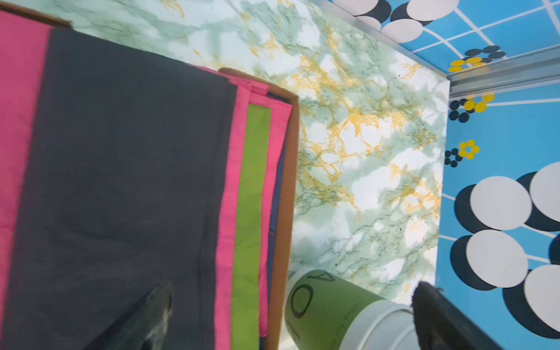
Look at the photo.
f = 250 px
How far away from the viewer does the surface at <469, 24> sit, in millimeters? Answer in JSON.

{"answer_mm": 301}

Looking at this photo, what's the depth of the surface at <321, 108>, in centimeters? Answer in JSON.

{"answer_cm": 27.4}

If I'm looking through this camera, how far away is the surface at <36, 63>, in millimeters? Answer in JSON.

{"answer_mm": 124}

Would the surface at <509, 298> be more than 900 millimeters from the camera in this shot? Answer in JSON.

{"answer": false}

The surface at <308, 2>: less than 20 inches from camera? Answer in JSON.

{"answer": true}

